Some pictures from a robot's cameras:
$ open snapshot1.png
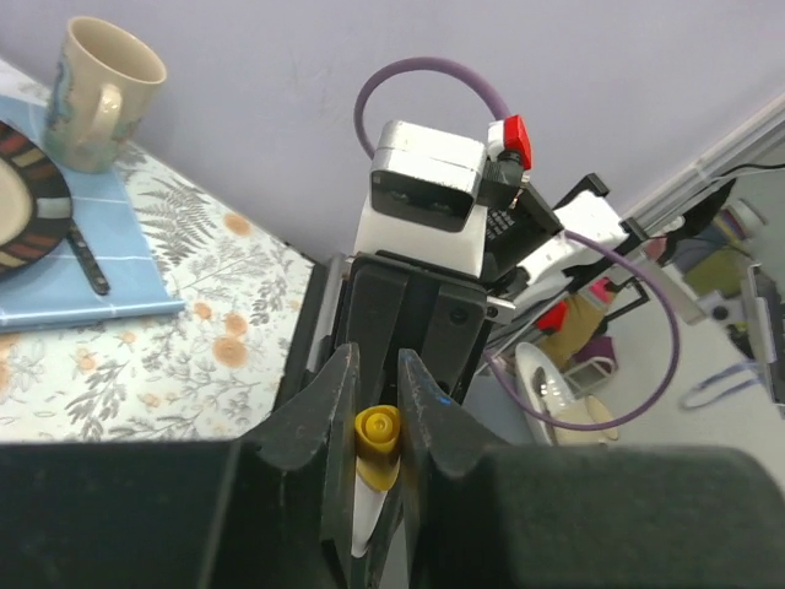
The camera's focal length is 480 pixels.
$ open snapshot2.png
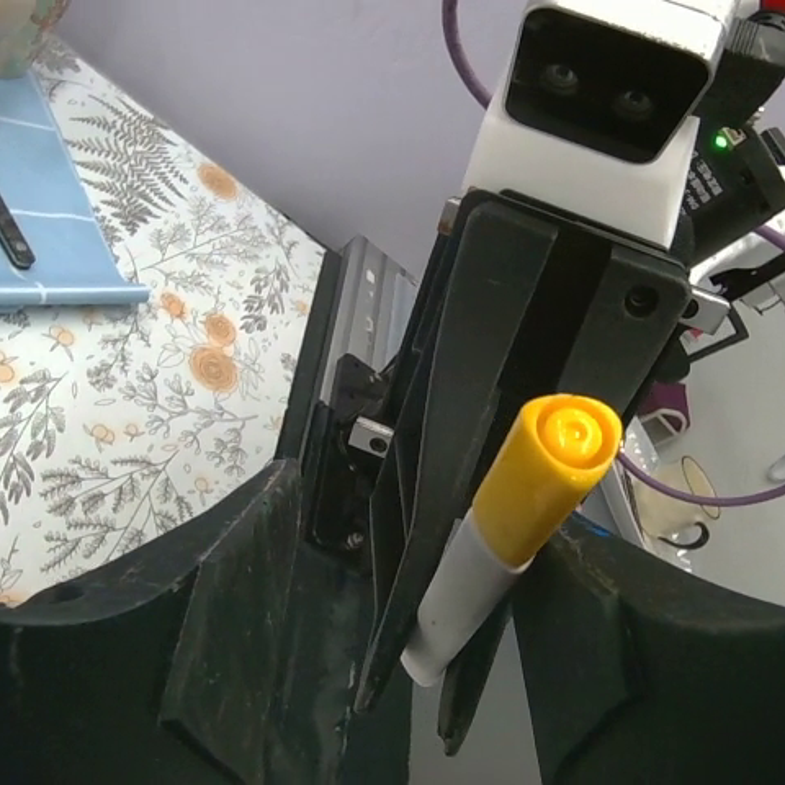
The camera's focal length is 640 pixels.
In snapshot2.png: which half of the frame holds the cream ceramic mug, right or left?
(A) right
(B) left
A
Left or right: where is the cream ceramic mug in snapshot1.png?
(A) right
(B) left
B
